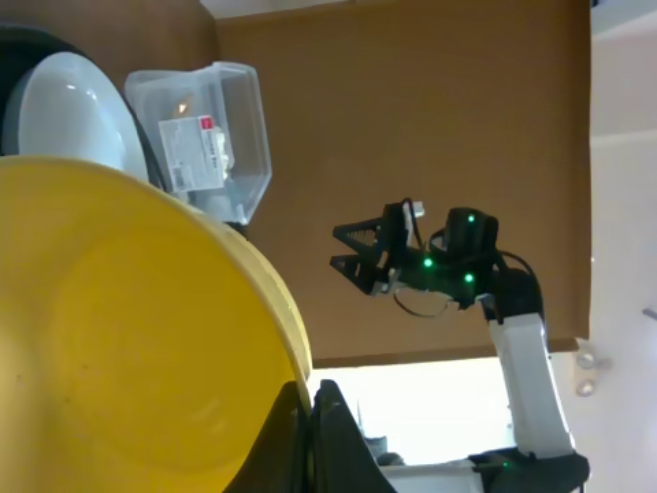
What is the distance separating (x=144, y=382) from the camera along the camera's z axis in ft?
0.476

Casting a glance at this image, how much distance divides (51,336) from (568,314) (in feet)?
3.727

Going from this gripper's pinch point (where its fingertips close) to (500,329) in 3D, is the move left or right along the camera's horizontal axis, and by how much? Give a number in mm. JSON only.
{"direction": "right", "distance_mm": 237}

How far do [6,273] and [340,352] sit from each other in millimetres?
1013

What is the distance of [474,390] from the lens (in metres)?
2.402

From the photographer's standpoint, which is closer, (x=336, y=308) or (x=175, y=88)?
(x=175, y=88)

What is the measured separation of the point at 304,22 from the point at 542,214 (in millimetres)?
679

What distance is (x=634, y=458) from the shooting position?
8.425 feet

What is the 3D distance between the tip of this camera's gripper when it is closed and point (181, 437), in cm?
7.4

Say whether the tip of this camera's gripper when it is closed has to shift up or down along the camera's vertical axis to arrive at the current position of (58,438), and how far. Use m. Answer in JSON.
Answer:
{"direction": "down", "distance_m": 0.029}

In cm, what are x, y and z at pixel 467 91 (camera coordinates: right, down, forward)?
(30.2, -33.9, 97.7)

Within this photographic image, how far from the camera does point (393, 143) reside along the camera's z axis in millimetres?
1001

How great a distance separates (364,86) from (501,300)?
1.930ft

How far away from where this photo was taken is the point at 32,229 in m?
0.121

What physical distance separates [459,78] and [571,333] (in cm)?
64.8

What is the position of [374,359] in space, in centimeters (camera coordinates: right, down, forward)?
(11.1, 27.6, 109.3)

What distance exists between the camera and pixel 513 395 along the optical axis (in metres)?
0.597

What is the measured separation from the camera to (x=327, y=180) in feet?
3.347

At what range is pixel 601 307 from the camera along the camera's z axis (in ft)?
7.897

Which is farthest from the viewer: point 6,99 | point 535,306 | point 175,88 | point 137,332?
point 535,306

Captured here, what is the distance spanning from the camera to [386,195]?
1.022 metres

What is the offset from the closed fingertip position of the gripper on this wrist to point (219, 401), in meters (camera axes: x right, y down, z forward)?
(-0.031, 0.016, 0.046)

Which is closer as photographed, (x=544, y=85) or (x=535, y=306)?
(x=535, y=306)

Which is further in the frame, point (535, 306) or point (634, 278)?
point (634, 278)

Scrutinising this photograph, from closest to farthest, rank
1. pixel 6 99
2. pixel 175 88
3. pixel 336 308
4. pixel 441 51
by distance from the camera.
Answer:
pixel 6 99, pixel 175 88, pixel 441 51, pixel 336 308

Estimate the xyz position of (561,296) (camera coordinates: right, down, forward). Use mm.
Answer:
(544, 117, 1052)

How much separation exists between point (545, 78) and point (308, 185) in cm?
56.2
